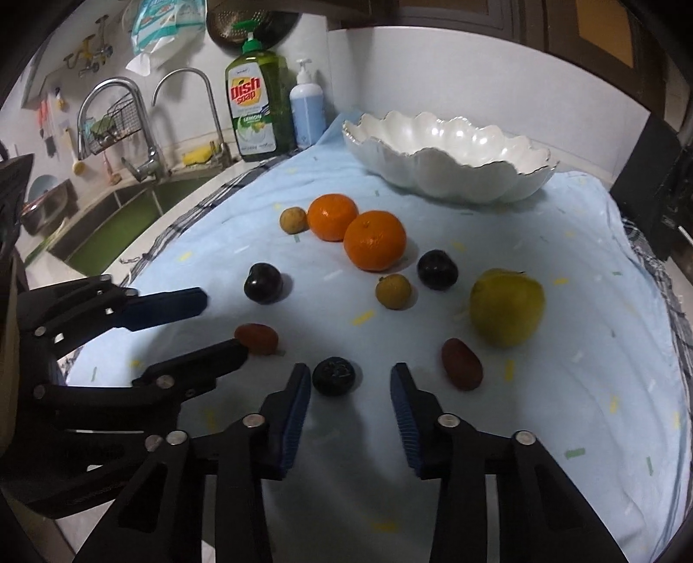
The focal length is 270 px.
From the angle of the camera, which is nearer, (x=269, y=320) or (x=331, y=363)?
(x=331, y=363)

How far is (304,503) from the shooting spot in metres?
0.095

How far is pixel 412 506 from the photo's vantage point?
0.090m

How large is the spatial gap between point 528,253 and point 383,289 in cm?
15.1

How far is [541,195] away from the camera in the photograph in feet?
0.943

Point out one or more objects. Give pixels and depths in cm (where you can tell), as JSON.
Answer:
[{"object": "sink", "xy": [113, 217]}, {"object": "small dark round fruit", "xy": [335, 375], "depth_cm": 13.1}]

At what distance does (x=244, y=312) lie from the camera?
0.576 feet

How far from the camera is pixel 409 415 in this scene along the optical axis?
8.5 cm

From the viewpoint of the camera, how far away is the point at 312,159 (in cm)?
39.1

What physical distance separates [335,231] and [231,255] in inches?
3.79

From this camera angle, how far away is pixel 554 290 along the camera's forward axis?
17.0 centimetres

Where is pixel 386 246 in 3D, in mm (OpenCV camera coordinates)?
(25, -35, 177)

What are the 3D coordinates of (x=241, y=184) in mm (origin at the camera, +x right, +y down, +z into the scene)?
(-159, -167, 343)

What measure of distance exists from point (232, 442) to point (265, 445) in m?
0.011

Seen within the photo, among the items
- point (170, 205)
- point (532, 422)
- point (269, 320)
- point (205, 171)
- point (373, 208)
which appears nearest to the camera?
point (532, 422)

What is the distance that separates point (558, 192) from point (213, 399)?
0.489m

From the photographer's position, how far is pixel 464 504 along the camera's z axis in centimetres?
4.4

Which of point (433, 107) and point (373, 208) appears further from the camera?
point (433, 107)
